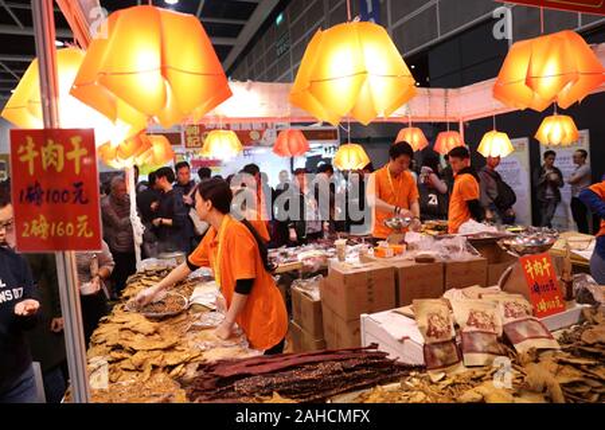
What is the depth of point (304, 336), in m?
3.973
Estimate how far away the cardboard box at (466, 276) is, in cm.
325.8
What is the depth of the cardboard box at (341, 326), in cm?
318.4
